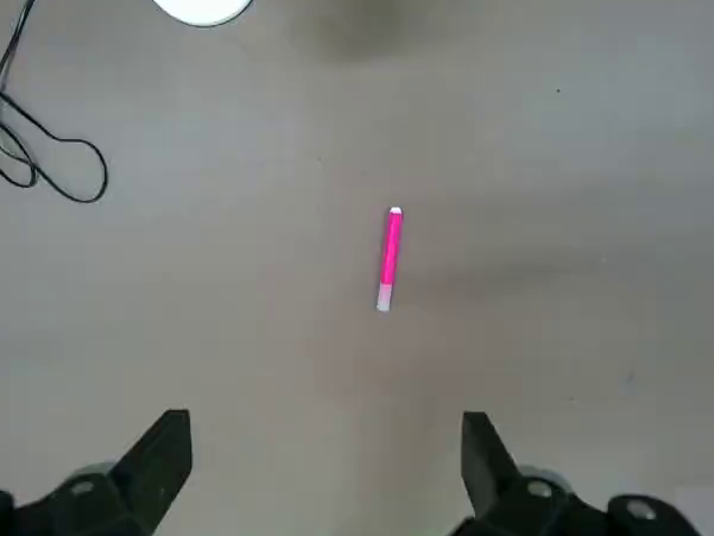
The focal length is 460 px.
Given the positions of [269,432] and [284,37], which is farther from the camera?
[269,432]

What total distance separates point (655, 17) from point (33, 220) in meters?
0.790

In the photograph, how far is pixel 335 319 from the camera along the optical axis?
23.72 inches

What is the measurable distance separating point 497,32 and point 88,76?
1.588 feet

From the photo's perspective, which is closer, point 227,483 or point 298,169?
point 298,169

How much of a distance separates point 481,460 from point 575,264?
0.544m

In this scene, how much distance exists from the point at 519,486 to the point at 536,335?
0.555 metres

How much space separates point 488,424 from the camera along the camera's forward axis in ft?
0.429

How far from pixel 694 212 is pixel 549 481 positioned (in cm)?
63.1

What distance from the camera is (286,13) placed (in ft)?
1.737

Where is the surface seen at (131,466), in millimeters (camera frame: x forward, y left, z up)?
(108, 53, -47)

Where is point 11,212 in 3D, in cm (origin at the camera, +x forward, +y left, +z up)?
(56.8, 43.2, 7.0)

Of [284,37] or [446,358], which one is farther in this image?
[446,358]

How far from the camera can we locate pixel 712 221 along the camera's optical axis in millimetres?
586

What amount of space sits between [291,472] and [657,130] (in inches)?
25.76

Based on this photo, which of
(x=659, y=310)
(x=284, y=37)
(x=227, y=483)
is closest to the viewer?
(x=284, y=37)

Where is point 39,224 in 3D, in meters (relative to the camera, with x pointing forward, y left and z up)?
(0.571, 0.399, 0.055)

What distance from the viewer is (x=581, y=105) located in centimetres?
55.6

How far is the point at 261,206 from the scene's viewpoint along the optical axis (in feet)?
1.878

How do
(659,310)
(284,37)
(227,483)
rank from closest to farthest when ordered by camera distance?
(284,37)
(659,310)
(227,483)

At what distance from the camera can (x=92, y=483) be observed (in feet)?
0.320

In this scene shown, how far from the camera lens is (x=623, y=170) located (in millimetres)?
572

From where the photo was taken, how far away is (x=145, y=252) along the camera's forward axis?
22.87 inches
